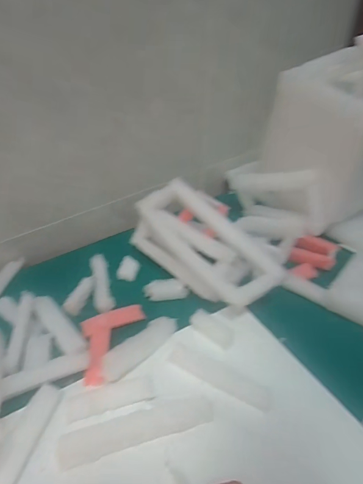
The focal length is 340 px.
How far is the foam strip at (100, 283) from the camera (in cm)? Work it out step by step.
Endpoints: (94, 255), (106, 312)
Real size: about 10.0 cm
Size in pixels = sqrt((106 - 94)^2 + (312 - 255)^2) = 58 px
Distance from the camera = focal length * real size / size in pixels = 340 * 10.0 / 58 = 58.6 cm
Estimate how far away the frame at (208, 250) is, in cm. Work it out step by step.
Endpoints: (142, 199), (265, 294)
Real size: about 25.4 cm
Size in pixels = sqrt((265 - 142)^2 + (294 - 199)^2) = 155 px
Distance from the camera = focal length * real size / size in pixels = 340 * 25.4 / 155 = 55.7 cm
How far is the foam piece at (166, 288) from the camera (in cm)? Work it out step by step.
Endpoints: (143, 292), (187, 288)
Real size: about 7.3 cm
Size in pixels = sqrt((187 - 143)^2 + (292 - 288)^2) = 44 px
Distance from the camera = focal length * real size / size in pixels = 340 * 7.3 / 44 = 56.4 cm
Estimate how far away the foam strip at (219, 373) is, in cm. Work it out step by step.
Endpoints: (171, 350), (270, 401)
Real size: about 14.3 cm
Size in pixels = sqrt((270 - 171)^2 + (401 - 350)^2) = 111 px
Distance from the camera = focal length * real size / size in pixels = 340 * 14.3 / 111 = 43.8 cm
